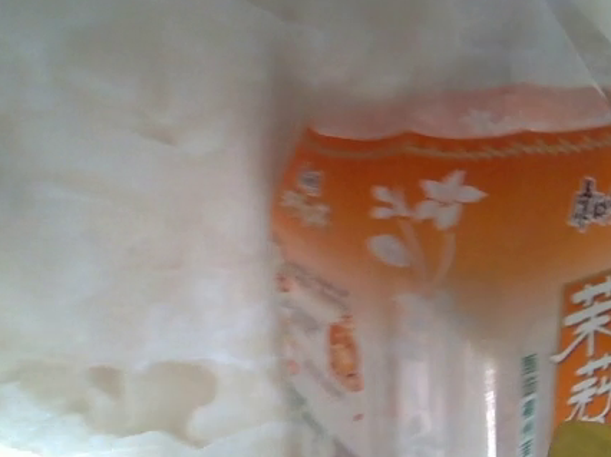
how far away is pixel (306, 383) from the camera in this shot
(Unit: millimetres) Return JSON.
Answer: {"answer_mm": 157}
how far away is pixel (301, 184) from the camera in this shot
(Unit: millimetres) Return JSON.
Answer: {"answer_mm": 137}
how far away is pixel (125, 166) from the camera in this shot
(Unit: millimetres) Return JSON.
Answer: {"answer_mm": 143}
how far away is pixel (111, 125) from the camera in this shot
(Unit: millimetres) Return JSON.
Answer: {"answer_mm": 139}
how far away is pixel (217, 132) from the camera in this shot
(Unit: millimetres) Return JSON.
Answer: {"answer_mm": 153}
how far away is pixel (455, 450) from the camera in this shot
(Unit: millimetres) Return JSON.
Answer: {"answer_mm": 120}
